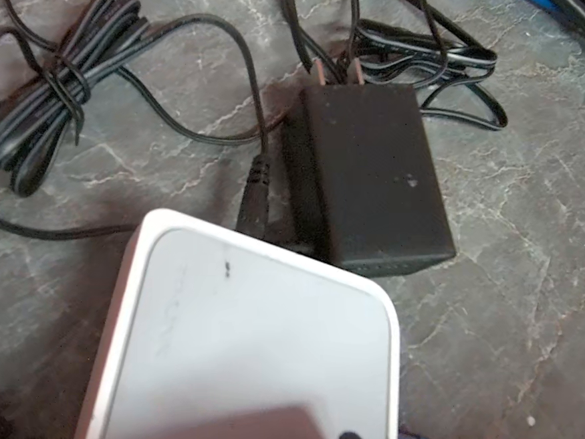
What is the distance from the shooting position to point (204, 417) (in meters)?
0.090

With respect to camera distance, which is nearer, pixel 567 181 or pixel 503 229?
pixel 503 229

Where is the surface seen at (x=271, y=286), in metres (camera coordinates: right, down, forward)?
(-0.006, 0.014, 0.104)

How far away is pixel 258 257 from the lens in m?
0.104

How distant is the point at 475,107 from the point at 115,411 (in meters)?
0.176

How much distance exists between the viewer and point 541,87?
8.88 inches

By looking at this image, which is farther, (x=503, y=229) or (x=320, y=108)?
(x=503, y=229)

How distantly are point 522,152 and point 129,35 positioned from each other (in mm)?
160

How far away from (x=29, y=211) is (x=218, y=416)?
68mm

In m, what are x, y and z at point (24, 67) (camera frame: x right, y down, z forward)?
(-0.078, -0.042, 0.118)

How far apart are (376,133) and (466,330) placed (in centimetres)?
7.2

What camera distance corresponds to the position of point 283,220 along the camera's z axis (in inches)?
5.65

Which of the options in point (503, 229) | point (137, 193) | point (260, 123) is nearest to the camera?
point (137, 193)

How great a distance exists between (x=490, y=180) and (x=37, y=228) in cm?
16.3

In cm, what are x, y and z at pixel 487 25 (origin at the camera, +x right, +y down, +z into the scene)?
(8.3, -8.1, 22.3)

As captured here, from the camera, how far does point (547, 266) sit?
19.1 centimetres

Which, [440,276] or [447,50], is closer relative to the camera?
[440,276]

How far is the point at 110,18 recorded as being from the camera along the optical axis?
4.99 inches

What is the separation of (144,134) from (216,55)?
4.0cm

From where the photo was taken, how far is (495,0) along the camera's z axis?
0.233 metres

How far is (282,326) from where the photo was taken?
0.339ft

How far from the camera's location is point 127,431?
8.2 centimetres

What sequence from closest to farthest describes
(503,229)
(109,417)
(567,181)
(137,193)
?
(109,417)
(137,193)
(503,229)
(567,181)
